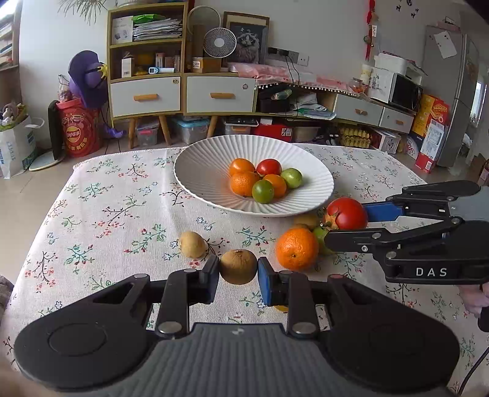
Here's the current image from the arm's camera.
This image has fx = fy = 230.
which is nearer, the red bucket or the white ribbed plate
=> white ribbed plate
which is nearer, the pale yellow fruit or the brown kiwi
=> brown kiwi
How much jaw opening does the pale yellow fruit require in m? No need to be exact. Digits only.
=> 0.03
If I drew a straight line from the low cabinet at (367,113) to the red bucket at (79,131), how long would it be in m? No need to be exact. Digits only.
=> 1.83
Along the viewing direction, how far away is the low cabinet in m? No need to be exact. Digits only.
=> 1.31
